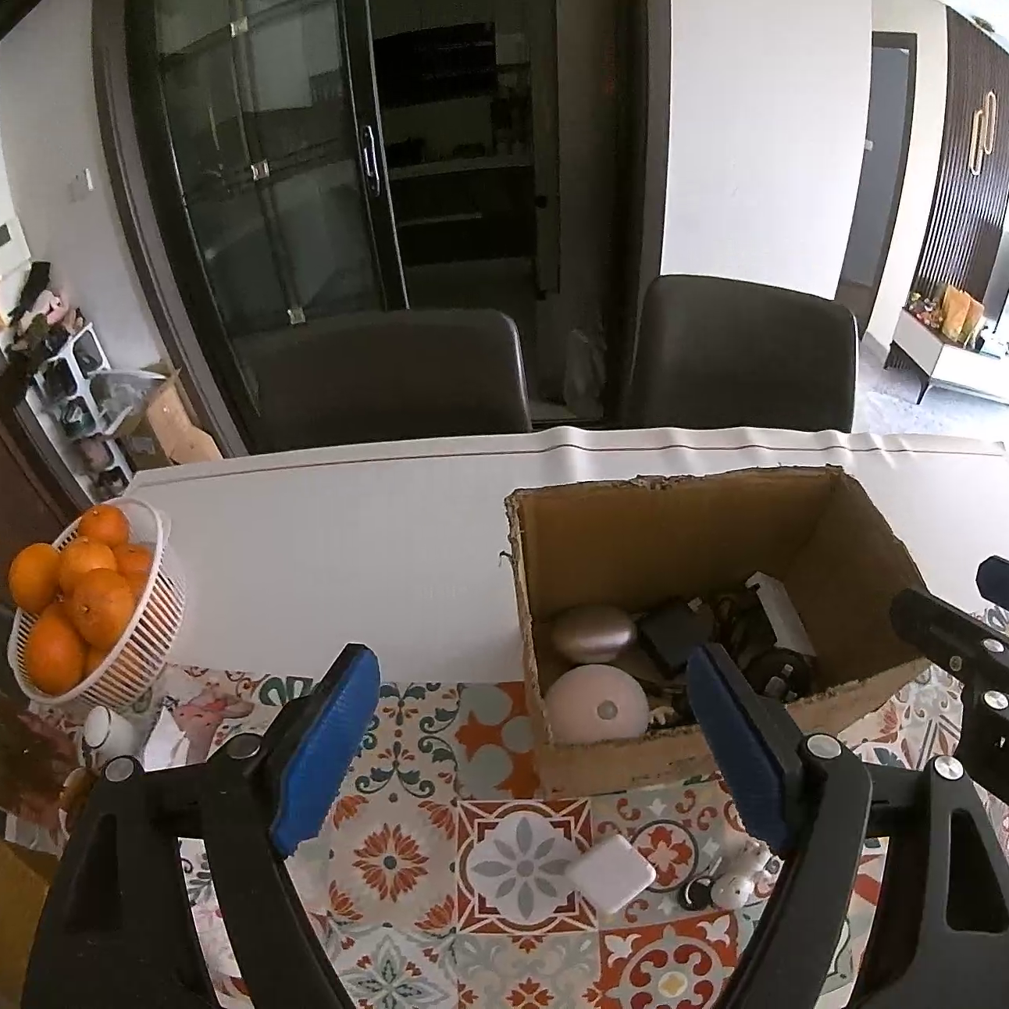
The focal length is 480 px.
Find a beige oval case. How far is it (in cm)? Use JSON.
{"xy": [593, 631], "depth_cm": 33.2}
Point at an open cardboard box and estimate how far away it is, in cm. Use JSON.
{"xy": [640, 764], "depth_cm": 21.5}
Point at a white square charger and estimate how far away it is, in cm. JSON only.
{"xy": [611, 873], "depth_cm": 23.4}
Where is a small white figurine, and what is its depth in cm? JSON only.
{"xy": [734, 885], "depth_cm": 22.1}
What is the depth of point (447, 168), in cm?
228.8
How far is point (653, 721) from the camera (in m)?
0.297
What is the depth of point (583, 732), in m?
0.284
